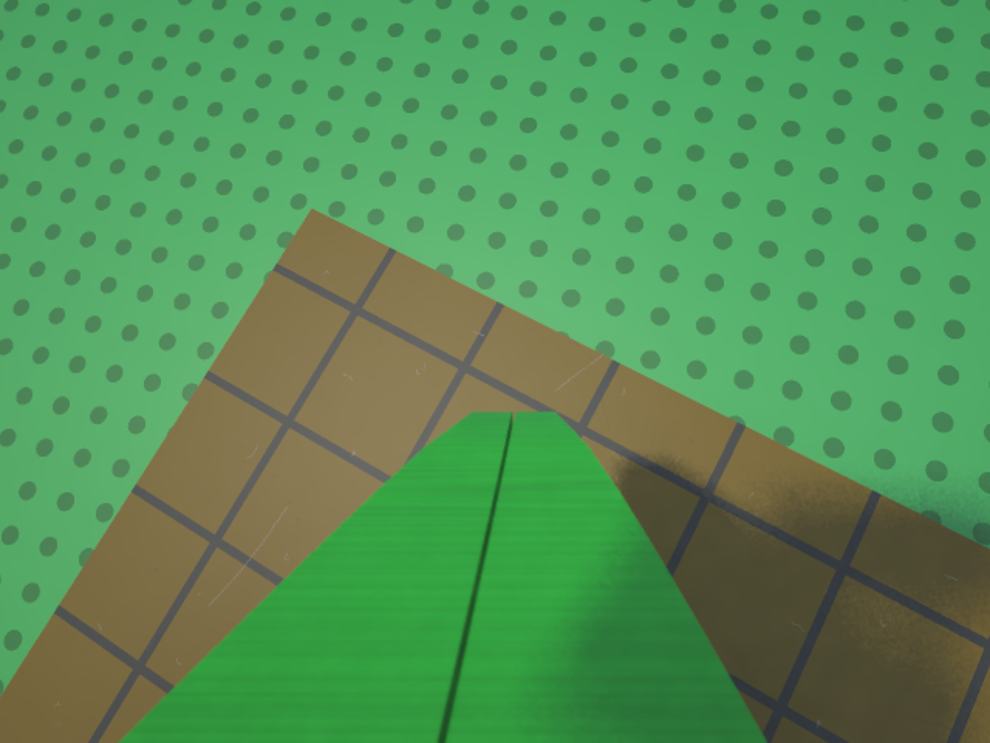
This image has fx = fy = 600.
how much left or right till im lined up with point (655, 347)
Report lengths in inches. Just about 1.7 inches to the right.
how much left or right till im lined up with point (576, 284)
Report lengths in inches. Just about 0.6 inches to the right.
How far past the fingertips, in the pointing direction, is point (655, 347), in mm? 91 millimeters along the approach axis.
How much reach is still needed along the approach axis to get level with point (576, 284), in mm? Estimated 106 millimeters.
